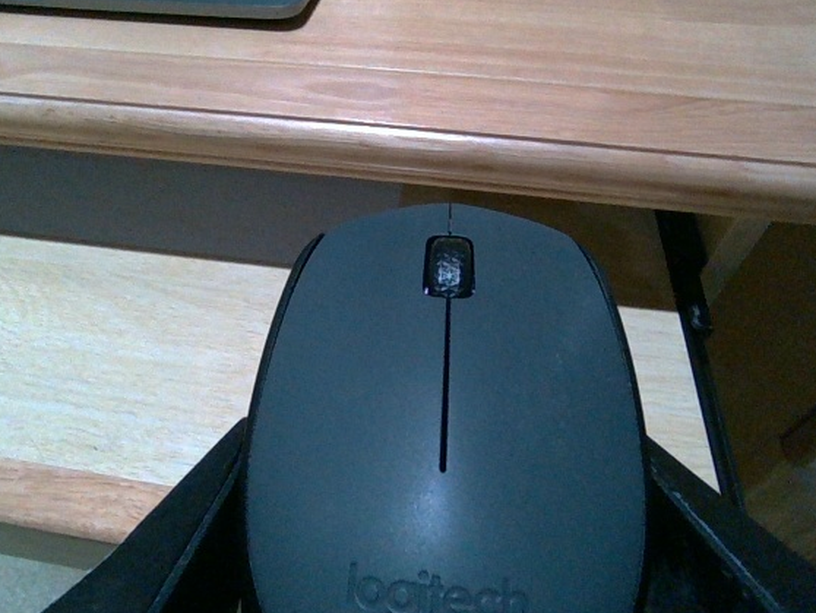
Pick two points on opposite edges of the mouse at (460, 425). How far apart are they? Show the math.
Physical size ≈ 5.7 cm
Edges: (247, 427), (642, 424)
Apparent size = √((642 - 247)² + (427 - 424)²) = 395 px
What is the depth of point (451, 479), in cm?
7.6
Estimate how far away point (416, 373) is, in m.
0.085
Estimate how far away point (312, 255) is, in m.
0.103
